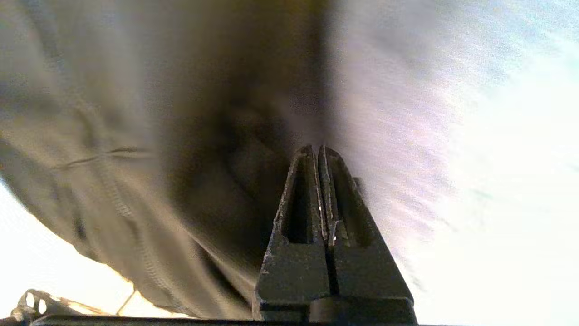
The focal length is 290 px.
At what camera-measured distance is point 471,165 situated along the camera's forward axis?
118 millimetres

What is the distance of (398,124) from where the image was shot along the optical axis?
0.407 ft

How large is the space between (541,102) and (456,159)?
0.109 ft

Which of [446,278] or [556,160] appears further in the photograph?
[446,278]

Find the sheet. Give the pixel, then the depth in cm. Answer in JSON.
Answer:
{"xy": [453, 136], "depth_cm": 11.6}

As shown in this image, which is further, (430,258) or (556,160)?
(430,258)

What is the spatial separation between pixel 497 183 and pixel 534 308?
6.8 centimetres

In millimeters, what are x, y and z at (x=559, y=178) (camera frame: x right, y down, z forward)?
(99, 6, 106)

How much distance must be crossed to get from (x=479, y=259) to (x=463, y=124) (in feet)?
0.221

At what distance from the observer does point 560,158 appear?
10.3 centimetres

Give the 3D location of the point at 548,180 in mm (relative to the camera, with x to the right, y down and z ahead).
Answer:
(97, 6, 108)

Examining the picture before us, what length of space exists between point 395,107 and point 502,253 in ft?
0.266

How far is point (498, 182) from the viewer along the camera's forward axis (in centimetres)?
11.6

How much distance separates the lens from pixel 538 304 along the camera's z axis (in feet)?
0.428

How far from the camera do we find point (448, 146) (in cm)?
11.9

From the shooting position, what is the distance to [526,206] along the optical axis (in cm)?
11.5

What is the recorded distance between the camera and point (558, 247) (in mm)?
116
